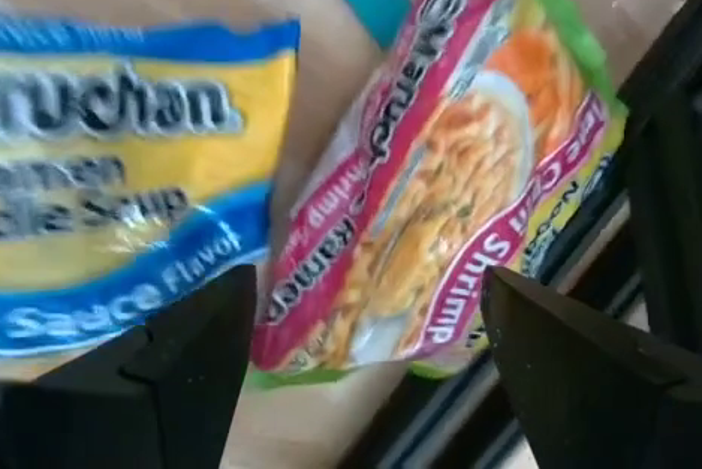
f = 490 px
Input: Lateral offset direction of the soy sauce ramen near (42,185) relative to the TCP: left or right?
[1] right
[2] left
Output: 2
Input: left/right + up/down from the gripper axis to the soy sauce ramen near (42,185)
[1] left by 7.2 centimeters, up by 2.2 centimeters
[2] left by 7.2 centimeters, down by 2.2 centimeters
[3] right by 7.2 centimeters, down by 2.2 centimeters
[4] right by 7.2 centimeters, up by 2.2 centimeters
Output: 1
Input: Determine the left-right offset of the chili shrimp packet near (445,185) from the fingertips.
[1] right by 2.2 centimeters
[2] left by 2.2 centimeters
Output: 1
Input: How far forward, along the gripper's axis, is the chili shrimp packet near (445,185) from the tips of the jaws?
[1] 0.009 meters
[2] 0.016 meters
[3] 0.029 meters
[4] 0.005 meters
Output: 3
